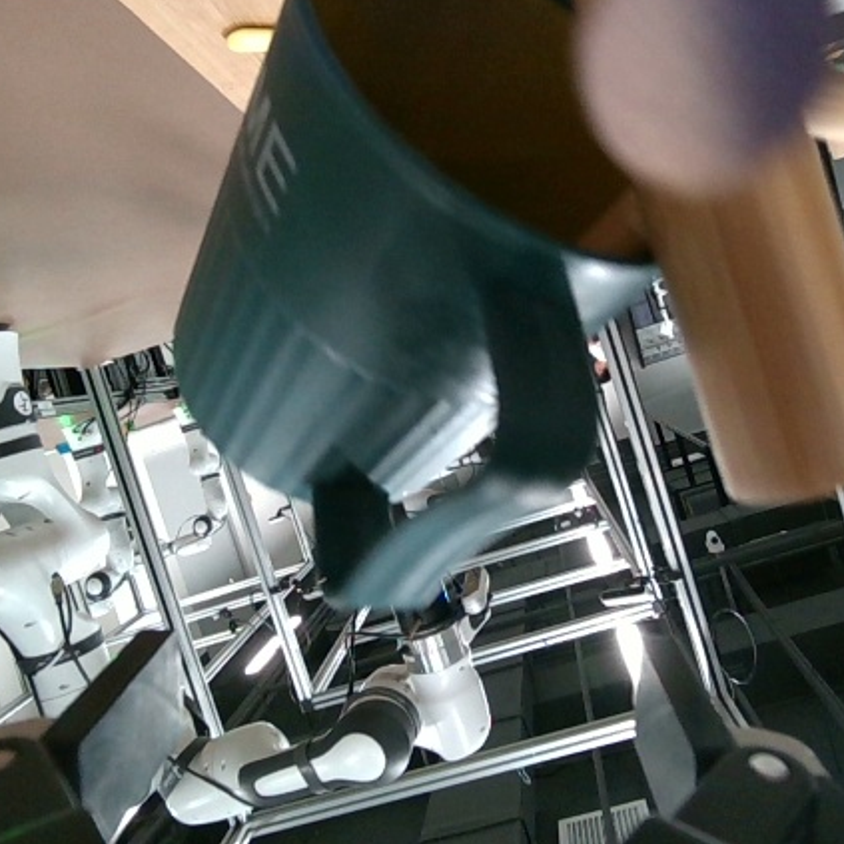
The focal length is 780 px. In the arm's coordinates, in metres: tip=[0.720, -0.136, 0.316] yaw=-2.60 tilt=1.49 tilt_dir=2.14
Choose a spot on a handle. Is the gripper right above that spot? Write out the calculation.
Handle: pixel (545, 378)
Going straight down, the gripper lands at: (352, 508)
Offset right in the image ≈ 0.042 m
Offset up in the image ≈ 0.047 m
Image right, in the arm's axes = (cos(yaw), sin(yaw)) = (cos(-2.60), sin(-2.60)) = (-0.857, -0.516)
Image up, in the arm's axes = (-sin(yaw), cos(yaw)) = (0.516, -0.857)
Move = offset right * image right + offset up * image up = 0.042 * (-0.857, -0.516) + 0.047 * (0.516, -0.857) = (-0.012, -0.062) m
Target = tip + move = (0.720, -0.136) + (-0.012, -0.062) = (0.708, -0.198) m
Distance to move = sqrt((-0.012)^2 + (-0.062)^2) = 0.063 m
Lined up (within 0.02 m)? 0.063 >= 0.02, so no
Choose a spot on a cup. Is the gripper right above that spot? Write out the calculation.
Cup: pixel (394, 280)
Going straight down, the gripper lands at: (352, 508)
Offset right in the image ≈ 0.025 m
Offset up in the image ≈ 0.038 m
Image right, in the arm's axes = (cos(yaw), sin(yaw)) = (cos(-2.60), sin(-2.60)) = (-0.857, -0.516)
Image up, in the arm's axes = (-sin(yaw), cos(yaw)) = (0.516, -0.857)
Move = offset right * image right + offset up * image up = 0.025 * (-0.857, -0.516) + 0.038 * (0.516, -0.857) = (-0.002, -0.045) m
Target = tip + move = (0.720, -0.136) + (-0.002, -0.045) = (0.718, -0.181) m
Distance to move = sqrt((-0.002)^2 + (-0.045)^2) = 0.045 m
Lined up (within 0.02 m)? 0.045 >= 0.02, so no
